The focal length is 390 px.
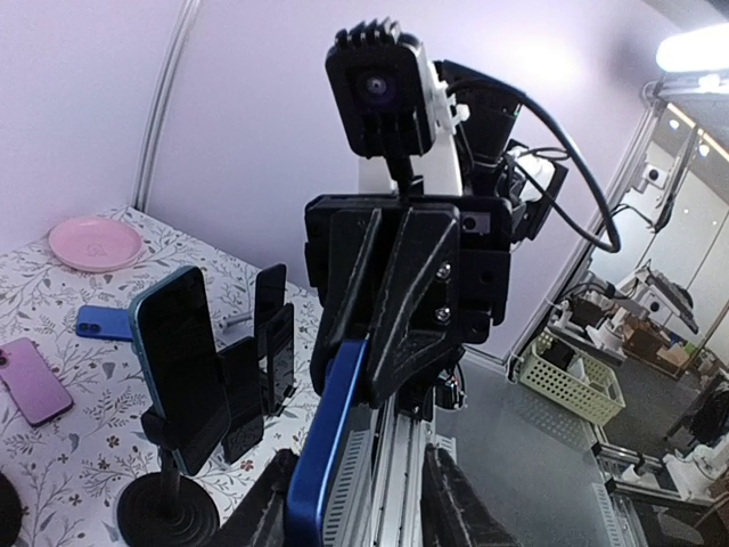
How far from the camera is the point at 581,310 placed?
1.348 metres

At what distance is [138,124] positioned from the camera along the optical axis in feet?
2.519

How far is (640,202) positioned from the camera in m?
0.685

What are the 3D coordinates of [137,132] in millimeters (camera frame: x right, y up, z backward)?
(-527, 320, -778)

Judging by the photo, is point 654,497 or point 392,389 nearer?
point 392,389

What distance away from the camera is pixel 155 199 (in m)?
0.899

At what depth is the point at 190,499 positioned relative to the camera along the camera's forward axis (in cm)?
34.1

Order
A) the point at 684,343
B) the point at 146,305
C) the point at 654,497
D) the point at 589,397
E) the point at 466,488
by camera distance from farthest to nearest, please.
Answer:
the point at 684,343 > the point at 589,397 > the point at 654,497 > the point at 146,305 > the point at 466,488

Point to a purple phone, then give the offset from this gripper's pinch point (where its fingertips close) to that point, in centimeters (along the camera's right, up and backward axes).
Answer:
(29, 383), offset (-42.1, -9.4, -26.0)

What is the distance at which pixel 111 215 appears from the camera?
2.578 ft

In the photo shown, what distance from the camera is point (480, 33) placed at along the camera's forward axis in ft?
2.126

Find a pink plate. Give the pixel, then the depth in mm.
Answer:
[93,243], 661 mm

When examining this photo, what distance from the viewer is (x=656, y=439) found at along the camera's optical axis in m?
2.358

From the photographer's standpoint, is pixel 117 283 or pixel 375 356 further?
pixel 117 283

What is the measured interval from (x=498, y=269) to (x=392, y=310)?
67 mm

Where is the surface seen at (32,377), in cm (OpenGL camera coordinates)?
(-42.2, -14.1, -36.2)

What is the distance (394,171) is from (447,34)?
2.184 feet

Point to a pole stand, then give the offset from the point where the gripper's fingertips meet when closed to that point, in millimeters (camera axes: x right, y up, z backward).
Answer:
(169, 511), offset (-192, -191, -211)

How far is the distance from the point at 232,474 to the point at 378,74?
0.451 meters

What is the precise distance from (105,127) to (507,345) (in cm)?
104.5
